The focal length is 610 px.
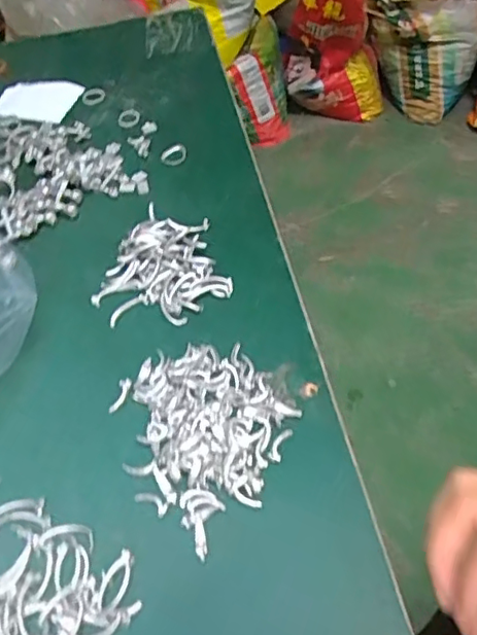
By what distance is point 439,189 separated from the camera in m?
1.523

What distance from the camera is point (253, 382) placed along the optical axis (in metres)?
0.368

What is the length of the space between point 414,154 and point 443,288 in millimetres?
464

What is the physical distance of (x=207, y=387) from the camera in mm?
370

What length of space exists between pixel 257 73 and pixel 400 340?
76.4 centimetres

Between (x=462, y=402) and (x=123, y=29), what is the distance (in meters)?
0.914

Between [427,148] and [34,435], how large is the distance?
4.813 ft

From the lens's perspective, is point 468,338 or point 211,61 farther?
point 468,338

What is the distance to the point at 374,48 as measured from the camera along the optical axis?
1.615 meters

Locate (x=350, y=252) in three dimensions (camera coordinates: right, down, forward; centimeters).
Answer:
(26.2, -15.2, 140.9)

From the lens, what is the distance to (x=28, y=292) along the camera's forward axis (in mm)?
368

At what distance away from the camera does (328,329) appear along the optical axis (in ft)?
4.235

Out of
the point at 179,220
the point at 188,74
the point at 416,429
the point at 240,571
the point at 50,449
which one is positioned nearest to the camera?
the point at 240,571

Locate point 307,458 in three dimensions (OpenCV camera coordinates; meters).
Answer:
(0.038, 0.076, 0.341)

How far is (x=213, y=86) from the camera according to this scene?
0.551m

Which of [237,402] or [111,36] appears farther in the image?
[111,36]

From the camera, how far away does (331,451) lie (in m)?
0.343

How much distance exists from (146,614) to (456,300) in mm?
1106

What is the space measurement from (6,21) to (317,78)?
77.6 centimetres

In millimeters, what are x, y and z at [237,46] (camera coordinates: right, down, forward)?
(-3, -671, 1461)

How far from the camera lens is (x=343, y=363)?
1241mm

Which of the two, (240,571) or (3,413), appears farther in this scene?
(3,413)

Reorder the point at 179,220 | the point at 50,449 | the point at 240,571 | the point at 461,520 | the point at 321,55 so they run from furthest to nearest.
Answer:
the point at 321,55, the point at 179,220, the point at 50,449, the point at 240,571, the point at 461,520
